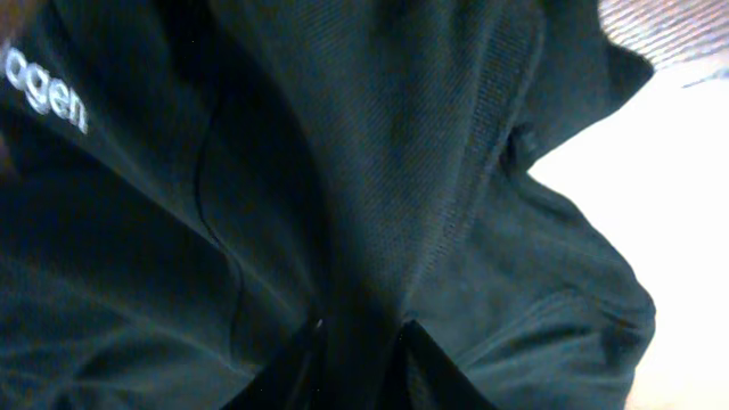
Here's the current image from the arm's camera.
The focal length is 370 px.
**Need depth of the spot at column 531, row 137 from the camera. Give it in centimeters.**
About 12.9 centimeters.

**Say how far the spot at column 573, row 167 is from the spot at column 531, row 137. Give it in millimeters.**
They're about 48 millimeters apart.

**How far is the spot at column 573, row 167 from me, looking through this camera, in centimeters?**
16.2 centimeters or so.

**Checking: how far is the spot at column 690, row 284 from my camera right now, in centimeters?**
Roughly 19.4 centimeters.

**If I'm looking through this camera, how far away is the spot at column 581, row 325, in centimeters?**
19.1 centimeters, roughly.

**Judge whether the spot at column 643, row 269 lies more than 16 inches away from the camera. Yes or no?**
no

